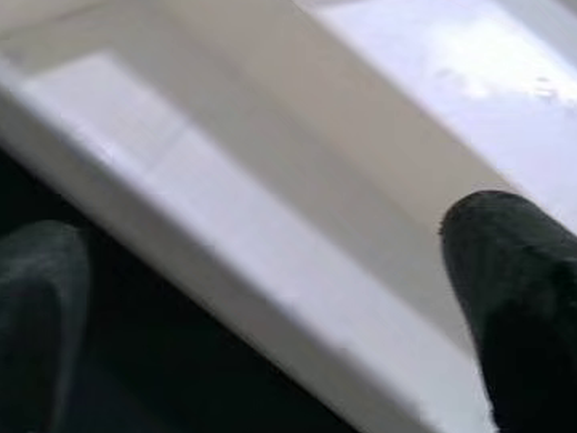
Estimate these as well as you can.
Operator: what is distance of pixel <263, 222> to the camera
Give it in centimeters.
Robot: 14.4 centimeters
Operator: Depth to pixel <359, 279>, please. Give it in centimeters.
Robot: 15.1 centimeters
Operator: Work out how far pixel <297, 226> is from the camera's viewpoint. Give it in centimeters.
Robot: 14.9 centimeters
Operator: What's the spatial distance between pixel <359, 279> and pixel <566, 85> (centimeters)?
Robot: 10.7 centimeters
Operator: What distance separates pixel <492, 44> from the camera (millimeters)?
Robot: 201 millimeters
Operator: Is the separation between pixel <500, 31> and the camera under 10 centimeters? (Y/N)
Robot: N
